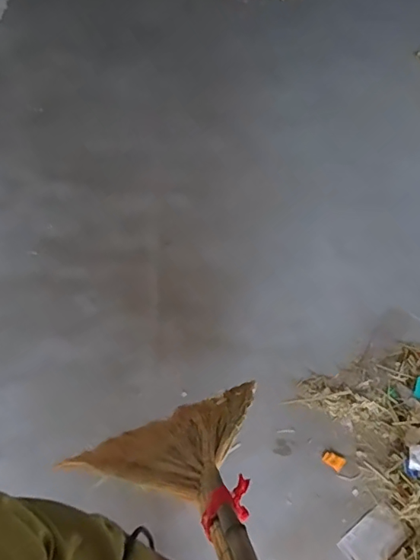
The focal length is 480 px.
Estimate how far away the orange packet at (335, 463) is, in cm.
133.0
